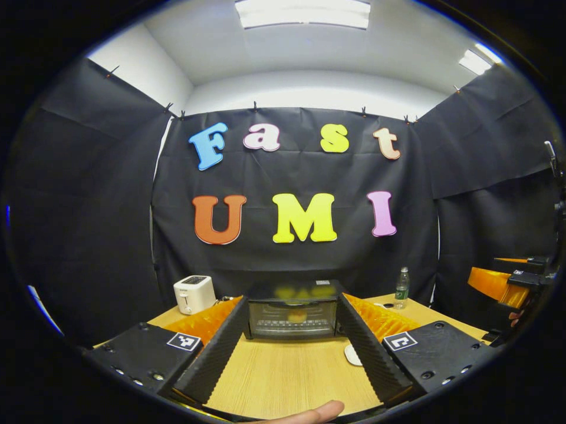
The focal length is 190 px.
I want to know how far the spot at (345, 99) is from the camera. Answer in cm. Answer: ~116.3 cm
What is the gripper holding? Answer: Nothing
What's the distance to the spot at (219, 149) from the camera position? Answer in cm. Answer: ~101.2 cm
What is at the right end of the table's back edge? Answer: A clear bottle
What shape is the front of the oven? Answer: The front of the oven is rectangular.
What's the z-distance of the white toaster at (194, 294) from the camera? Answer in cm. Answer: ~56.7 cm
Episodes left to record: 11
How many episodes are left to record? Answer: There are 11 episodes left to record.
